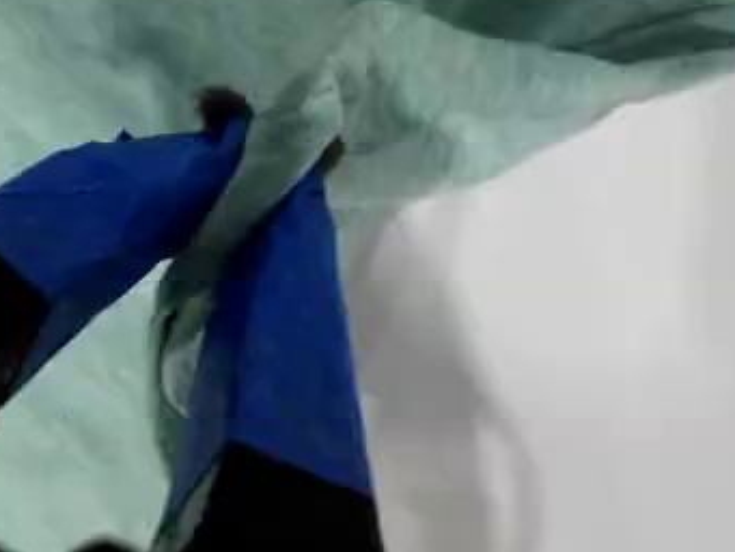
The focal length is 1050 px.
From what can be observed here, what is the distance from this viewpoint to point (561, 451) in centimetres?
25.6

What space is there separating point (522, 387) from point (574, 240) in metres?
0.039

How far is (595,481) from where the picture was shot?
0.257m

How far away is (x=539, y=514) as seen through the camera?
26.5 cm

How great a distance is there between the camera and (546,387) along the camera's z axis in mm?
249

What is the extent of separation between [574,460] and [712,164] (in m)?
0.077

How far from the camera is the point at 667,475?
25.3 cm

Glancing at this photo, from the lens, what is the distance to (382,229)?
9.46 inches

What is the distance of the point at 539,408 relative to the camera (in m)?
0.252

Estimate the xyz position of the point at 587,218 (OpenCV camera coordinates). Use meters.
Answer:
(0.046, -0.012, 0.230)

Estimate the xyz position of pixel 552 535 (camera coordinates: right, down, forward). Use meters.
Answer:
(0.044, 0.062, 0.267)

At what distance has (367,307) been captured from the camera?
25.0 cm

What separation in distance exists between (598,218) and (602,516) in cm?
7.5

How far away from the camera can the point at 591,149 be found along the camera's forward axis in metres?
0.223

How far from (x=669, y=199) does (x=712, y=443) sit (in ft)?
0.190

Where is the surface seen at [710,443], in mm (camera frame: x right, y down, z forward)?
(74, 36, 246)
